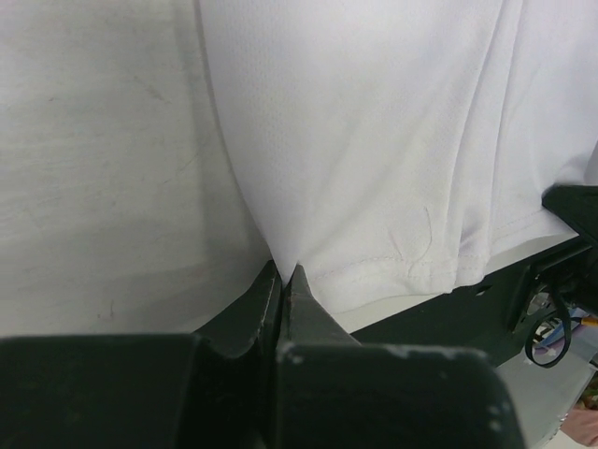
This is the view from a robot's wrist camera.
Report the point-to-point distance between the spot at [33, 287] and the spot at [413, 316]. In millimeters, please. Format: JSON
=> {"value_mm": 195}
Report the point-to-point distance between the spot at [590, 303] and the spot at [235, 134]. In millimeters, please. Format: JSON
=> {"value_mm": 359}
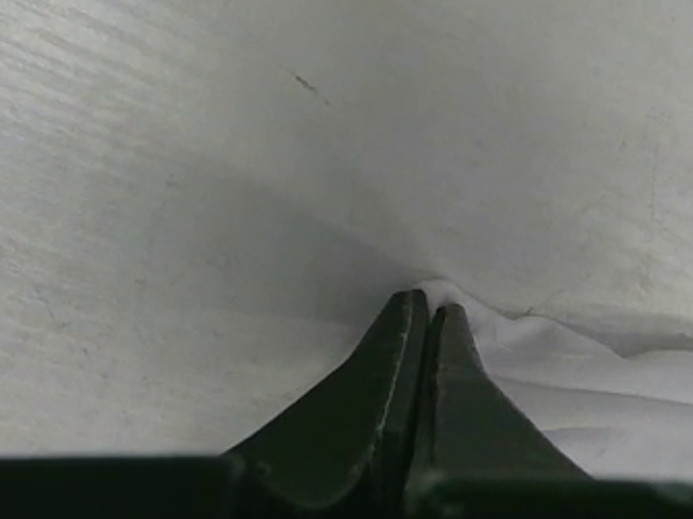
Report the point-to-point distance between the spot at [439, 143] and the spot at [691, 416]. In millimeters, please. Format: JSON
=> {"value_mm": 88}
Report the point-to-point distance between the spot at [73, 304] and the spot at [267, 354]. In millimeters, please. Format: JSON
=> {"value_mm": 35}
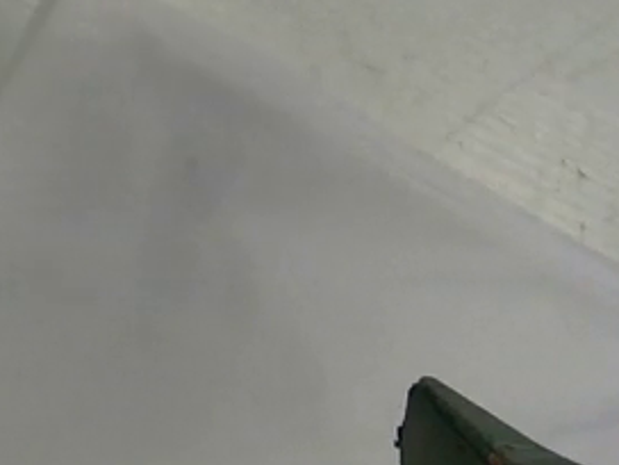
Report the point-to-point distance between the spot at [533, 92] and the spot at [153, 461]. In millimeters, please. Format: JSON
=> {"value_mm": 153}
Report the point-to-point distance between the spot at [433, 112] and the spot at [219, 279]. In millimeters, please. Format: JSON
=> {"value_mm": 76}
